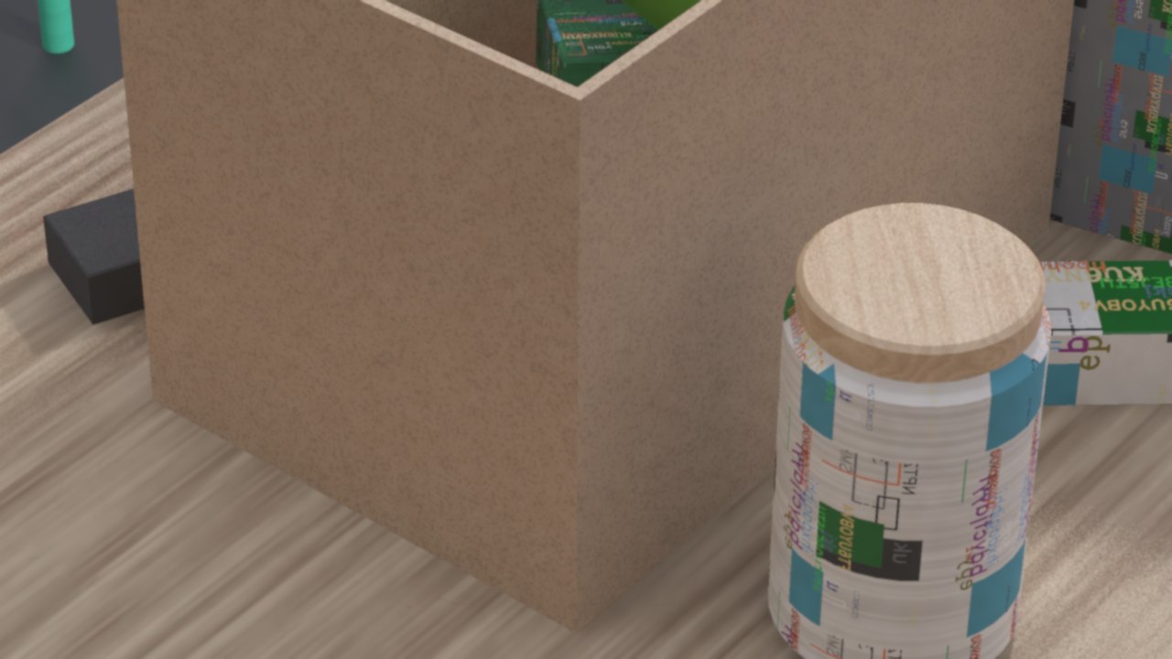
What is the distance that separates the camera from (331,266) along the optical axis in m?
1.165

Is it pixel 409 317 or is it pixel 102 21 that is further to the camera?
pixel 102 21

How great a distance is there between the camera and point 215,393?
1.247m

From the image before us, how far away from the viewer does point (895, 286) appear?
1091 mm

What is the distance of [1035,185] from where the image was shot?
1.338 m

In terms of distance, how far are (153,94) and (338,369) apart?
0.114 m

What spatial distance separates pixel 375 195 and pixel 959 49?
0.236m

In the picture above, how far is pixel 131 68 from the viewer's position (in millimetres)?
1182

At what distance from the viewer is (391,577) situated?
1.201m

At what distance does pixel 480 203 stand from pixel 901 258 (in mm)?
136

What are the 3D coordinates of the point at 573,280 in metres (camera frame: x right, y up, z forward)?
(-0.004, 0.015, 1.087)

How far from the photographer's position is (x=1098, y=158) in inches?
52.80

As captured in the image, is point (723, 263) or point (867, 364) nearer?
point (867, 364)

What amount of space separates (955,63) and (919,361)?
7.98 inches

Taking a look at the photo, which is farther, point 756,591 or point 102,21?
point 102,21

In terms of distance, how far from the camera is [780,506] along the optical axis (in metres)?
1.143

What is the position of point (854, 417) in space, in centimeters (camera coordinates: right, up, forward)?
(8.5, -2.8, 108.6)
